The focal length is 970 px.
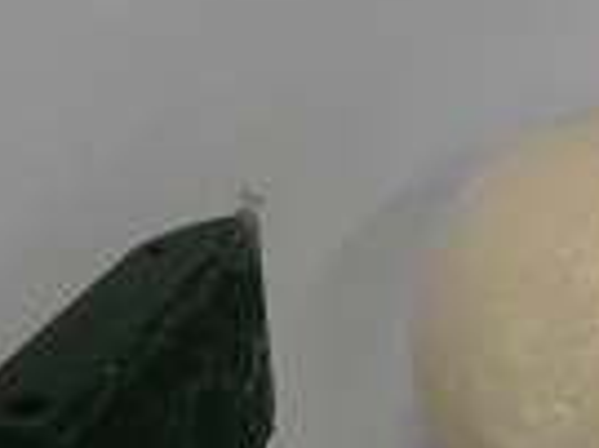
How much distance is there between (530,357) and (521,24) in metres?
0.09

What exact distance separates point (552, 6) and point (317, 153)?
5.5cm

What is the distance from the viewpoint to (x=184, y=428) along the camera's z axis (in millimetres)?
85

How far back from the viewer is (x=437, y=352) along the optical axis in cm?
12.4

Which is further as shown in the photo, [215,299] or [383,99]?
[383,99]

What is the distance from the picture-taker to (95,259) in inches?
7.03

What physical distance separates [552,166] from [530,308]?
0.84 inches

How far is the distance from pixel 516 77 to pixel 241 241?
97 millimetres

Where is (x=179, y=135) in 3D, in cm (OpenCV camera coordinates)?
(-2.1, -1.6, 18.7)

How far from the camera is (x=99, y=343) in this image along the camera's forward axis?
3.15 inches

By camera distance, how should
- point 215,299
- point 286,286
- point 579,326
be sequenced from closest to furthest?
point 215,299
point 579,326
point 286,286

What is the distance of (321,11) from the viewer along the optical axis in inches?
7.65

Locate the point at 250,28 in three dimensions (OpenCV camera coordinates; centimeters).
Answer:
(-0.8, -3.8, 19.5)

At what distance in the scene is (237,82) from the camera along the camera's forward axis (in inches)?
7.50

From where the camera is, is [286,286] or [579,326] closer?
[579,326]

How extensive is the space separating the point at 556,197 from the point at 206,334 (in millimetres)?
58

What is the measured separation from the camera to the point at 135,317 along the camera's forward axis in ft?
0.27

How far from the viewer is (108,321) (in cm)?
8.3

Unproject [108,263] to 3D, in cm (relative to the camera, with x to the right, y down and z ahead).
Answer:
(-3.1, 0.7, 17.8)

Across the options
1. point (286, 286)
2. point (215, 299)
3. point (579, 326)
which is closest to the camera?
point (215, 299)

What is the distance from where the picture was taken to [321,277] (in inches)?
6.61

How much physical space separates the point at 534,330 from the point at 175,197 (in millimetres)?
82
